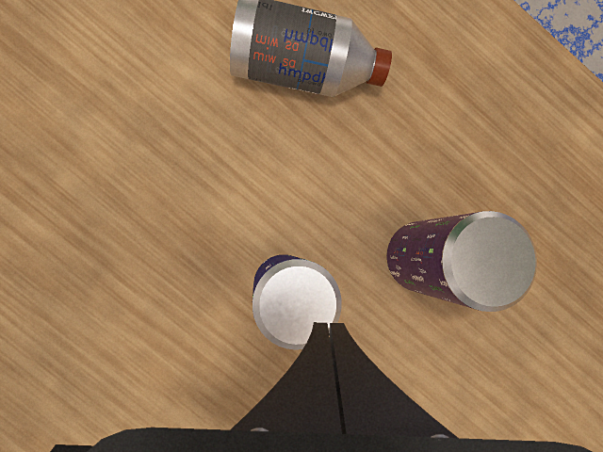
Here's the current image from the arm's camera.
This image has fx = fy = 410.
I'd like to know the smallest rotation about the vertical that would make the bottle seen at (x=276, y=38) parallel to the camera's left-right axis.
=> Around 10 deg.
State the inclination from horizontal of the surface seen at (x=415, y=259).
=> Around 90 deg.
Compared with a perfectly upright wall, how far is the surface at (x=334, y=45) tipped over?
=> Around 79 deg.
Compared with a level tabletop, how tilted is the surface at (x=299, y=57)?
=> Around 38 deg.
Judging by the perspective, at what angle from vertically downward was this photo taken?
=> Around 7 deg.
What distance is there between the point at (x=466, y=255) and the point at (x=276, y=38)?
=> Around 21 cm.
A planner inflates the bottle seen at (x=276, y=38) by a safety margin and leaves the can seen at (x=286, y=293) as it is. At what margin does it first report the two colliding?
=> Around 14 cm.
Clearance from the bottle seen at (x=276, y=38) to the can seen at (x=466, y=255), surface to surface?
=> Around 12 cm.
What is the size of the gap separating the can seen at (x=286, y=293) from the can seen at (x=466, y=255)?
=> Around 7 cm.
